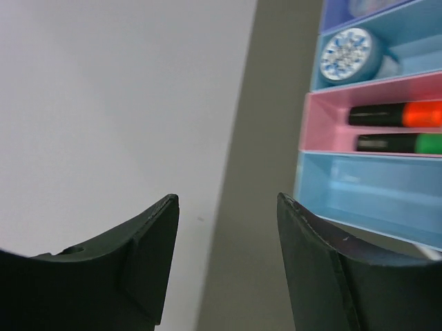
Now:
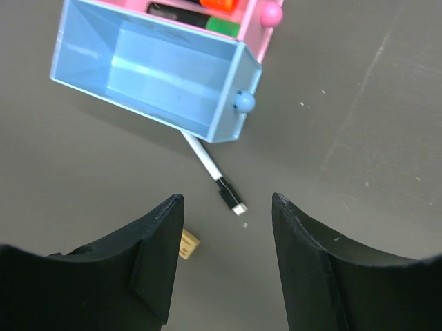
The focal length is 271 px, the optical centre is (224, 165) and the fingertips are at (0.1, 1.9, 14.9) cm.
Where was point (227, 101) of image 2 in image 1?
out of view
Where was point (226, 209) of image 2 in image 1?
out of view
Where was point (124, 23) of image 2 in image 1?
[338, 157]
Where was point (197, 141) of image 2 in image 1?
[437, 253]
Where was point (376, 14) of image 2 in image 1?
out of view
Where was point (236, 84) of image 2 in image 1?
out of view
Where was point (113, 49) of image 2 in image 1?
[331, 177]
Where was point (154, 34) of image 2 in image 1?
[366, 160]
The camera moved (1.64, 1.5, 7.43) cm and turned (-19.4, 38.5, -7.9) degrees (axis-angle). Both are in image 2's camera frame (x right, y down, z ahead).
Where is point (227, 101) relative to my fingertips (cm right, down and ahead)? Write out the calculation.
In image 1: out of view, so can't triangulate
Depth by eye ≈ 19.9 cm
Right of the camera = (x − centre x) × depth ÷ focal length = (227 − 224) × 19.9 ÷ 271 = 0.2 cm
Down from the camera = (y − centre y) × depth ÷ focal length = (101 − 165) × 19.9 ÷ 271 = -4.7 cm
From the fingertips = (right, down, depth) − fingertips = (0.2, -4.7, 19.9) − (0.1, 1.9, 14.9) = (0.1, -6.6, 5.0) cm
Would the fingertips close on that exact spot? no
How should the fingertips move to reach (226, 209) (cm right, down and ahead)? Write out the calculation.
In image 1: out of view, so can't triangulate
Depth by eye ≈ 27.7 cm
Right of the camera = (x − centre x) × depth ÷ focal length = (226 − 224) × 27.7 ÷ 271 = 0.2 cm
Down from the camera = (y − centre y) × depth ÷ focal length = (209 − 165) × 27.7 ÷ 271 = 4.5 cm
From the fingertips = (right, down, depth) − fingertips = (0.2, 4.5, 27.7) − (0.1, 1.9, 14.9) = (0.1, 2.6, 12.8) cm
Would the fingertips close on that exact spot? no
